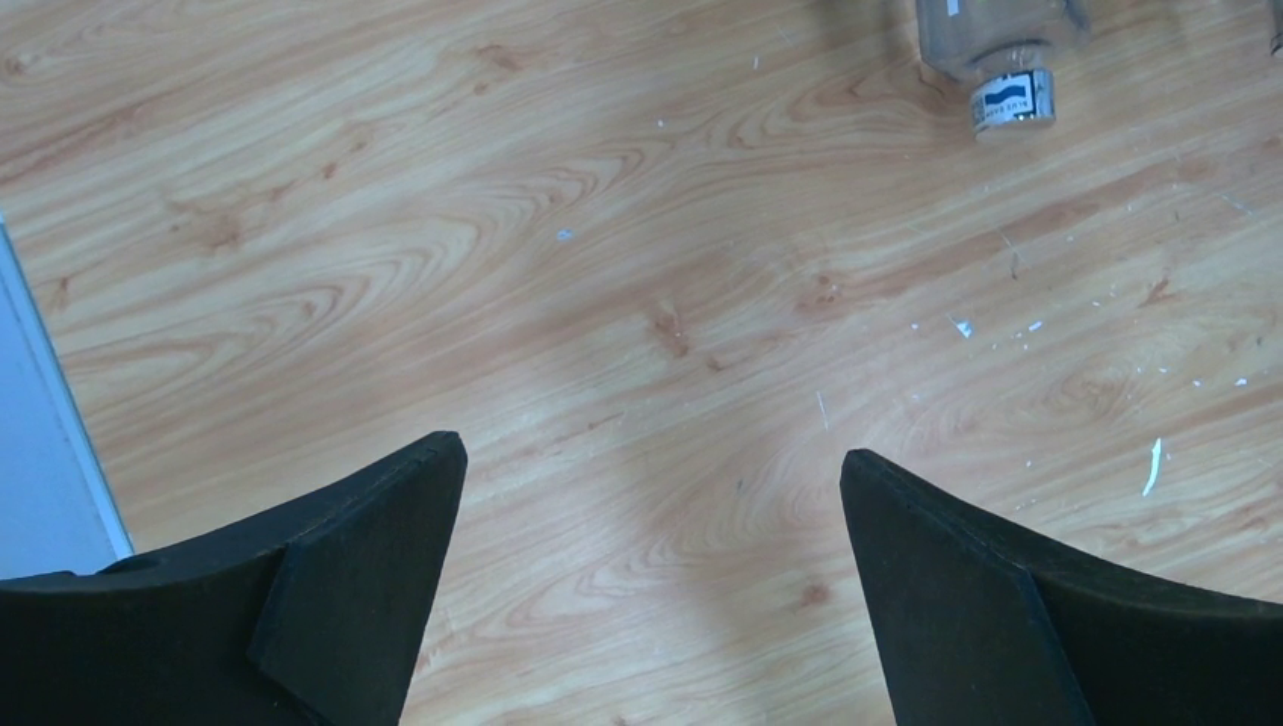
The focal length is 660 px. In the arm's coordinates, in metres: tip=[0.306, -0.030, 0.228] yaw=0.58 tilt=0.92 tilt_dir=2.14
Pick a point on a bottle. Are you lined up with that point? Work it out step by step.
Bottle: pixel (991, 41)
Where the gripper would land if lowered straight down: (650, 420)
Offset right in the image ≈ 0.148 m
Offset up in the image ≈ 0.171 m
Image right, in the arm's axes = (cos(yaw), sin(yaw)) = (cos(0.58), sin(0.58)) = (0.836, 0.548)
Image up, in the arm's axes = (-sin(yaw), cos(yaw)) = (-0.548, 0.836)
Move = offset right × image right + offset up × image up = 0.148 × (0.836, 0.548) + 0.171 × (-0.548, 0.836) = (0.030, 0.224) m
Target = tip + move = (0.306, -0.030) + (0.030, 0.224) = (0.336, 0.194) m
Length of the move = √(0.030² + 0.224²) = 0.226 m
Lined up (within 0.02 m)? 0.226 ≥ 0.02, so no
